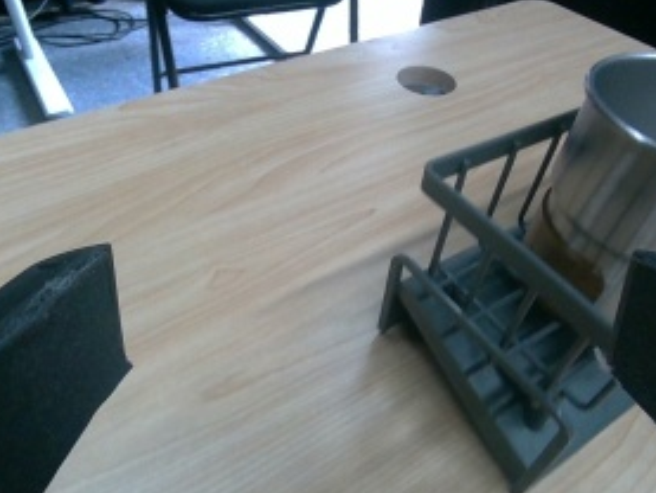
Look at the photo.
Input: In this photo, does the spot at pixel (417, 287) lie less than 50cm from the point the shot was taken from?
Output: Yes.
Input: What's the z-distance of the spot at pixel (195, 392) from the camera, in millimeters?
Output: Around 227mm.
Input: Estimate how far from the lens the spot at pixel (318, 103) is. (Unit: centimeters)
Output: 40.1cm.
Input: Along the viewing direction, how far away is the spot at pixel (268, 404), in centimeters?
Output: The depth is 22.6cm.
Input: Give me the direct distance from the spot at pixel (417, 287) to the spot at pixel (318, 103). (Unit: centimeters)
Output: 22.6cm
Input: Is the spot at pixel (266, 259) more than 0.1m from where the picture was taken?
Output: Yes.
